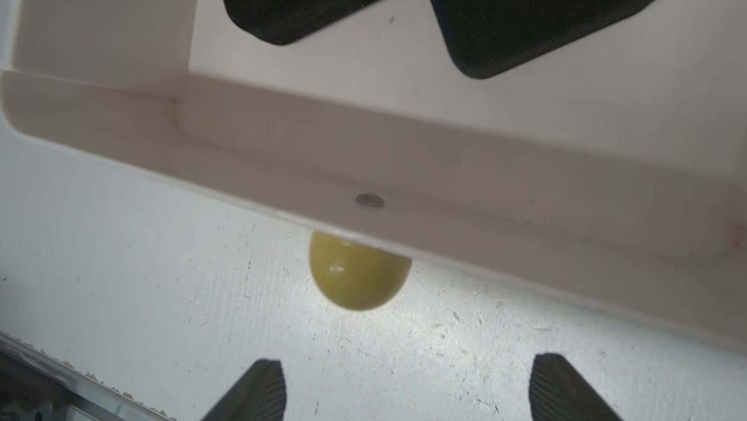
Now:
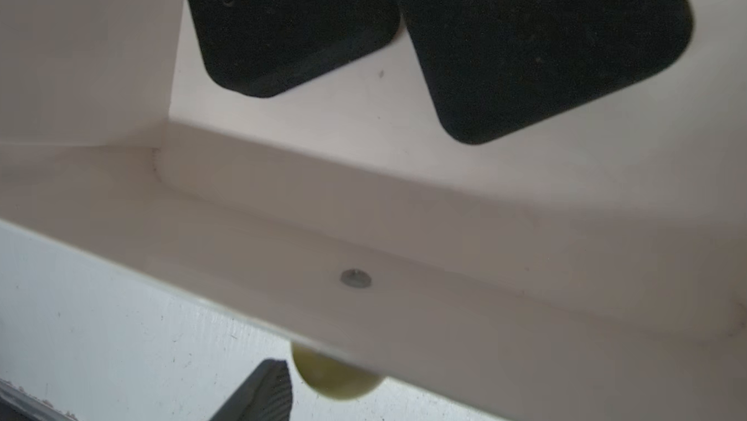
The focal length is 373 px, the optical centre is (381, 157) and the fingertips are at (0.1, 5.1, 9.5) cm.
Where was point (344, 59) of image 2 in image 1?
[357, 3]
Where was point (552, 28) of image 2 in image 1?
out of view
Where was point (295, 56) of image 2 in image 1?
out of view
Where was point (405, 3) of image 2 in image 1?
out of view
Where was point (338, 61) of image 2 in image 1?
[352, 4]
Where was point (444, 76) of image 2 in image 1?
[453, 4]
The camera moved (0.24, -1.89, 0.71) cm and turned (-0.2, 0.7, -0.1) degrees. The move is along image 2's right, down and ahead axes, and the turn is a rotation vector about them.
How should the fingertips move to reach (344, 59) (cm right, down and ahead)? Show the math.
Match in image 1: (357, 3)
Lens distortion: small, but non-square pixels can throw off triangulation
Depth ≈ 12.1 cm
Right of the camera ≈ -1.2 cm
Down from the camera ≈ -3.0 cm
From the fingertips = (right, down, depth) - fingertips = (-1.2, -3.0, 12.1) - (0.1, 5.1, 9.5) = (-1.3, -8.1, 2.6) cm
Is that point where the fingertips would close? no
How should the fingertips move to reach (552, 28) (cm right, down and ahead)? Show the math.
Match in image 1: out of view, so can't triangulate
Depth ≈ 9.4 cm
Right of the camera ≈ 4.3 cm
Down from the camera ≈ -3.1 cm
From the fingertips = (right, down, depth) - fingertips = (4.3, -3.1, 9.4) - (0.1, 5.1, 9.5) = (4.2, -8.2, -0.1) cm
Is that point where the fingertips would close? no
